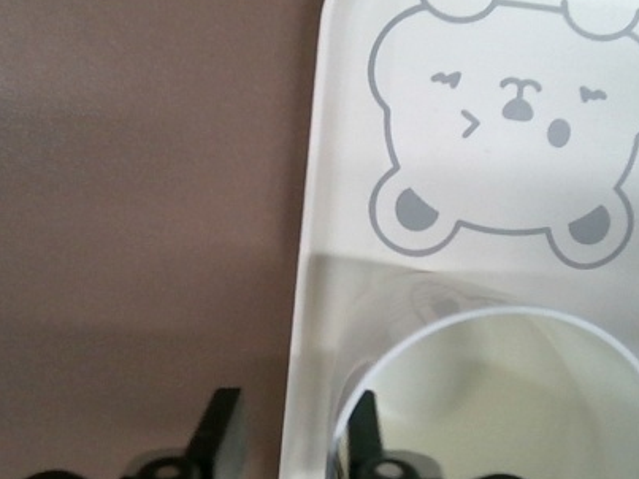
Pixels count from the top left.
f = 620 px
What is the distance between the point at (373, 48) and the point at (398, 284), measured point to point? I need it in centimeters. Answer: The distance is about 7.8 centimeters.
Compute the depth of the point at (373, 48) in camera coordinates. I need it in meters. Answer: 0.196 meters.
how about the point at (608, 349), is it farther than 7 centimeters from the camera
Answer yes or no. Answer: yes
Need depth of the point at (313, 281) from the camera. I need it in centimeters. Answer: About 20.5 centimeters from the camera.
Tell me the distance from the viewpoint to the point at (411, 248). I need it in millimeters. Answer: Around 208 millimeters.
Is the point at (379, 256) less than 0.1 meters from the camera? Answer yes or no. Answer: no
